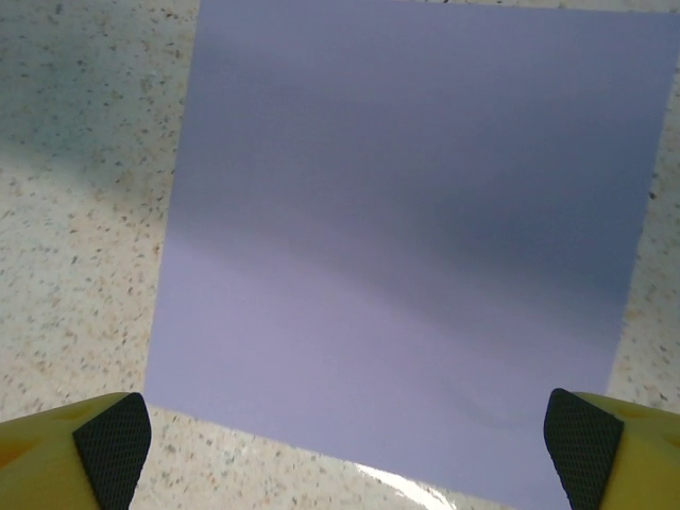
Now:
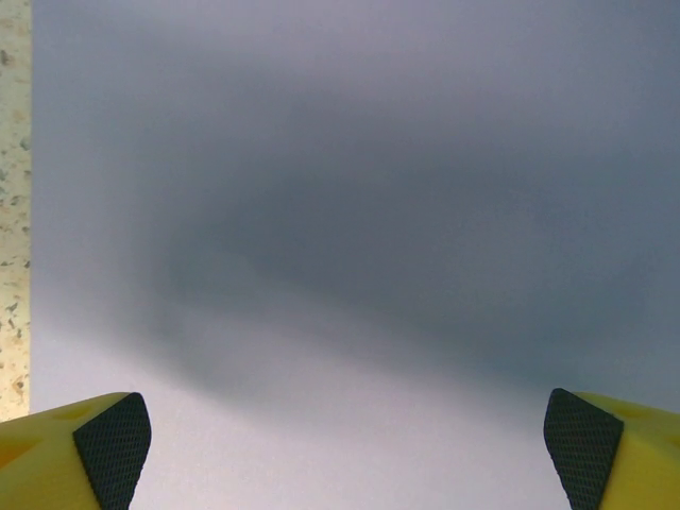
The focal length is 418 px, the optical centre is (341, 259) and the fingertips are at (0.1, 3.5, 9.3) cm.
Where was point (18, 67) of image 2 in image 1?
[184, 58]
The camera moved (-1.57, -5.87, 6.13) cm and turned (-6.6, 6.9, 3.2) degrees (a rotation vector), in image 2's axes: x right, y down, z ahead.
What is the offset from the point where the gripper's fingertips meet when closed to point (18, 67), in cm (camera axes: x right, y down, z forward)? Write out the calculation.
In image 1: (184, 58)
Lens distortion: small
Without the rotation = (184, 58) rotated by (6.6, -6.9, -3.2) degrees = (96, -8)
Shift in x = 96 - 18 = 78 px
Pixels from centre = 96 - 341 = -245 px
Depth = (focal length · move right - pixels from centre · move ahead) / shift = (418 · (-1.57) - (-245) · 6.13) / 78 = (-656.26 - (-1501.85)) / 78 = 845.59 / 78 = 10.8 cm
Right of the camera ≈ -8.5 cm
Down from the camera ≈ -5.0 cm
Offset = (right, down, depth) - fingertips = (-8.5, -5.0, 10.8) - (0.1, 3.5, 9.3) = (-8.6, -8.5, 1.5) cm
If I closed now, would that point be between the fingertips? no
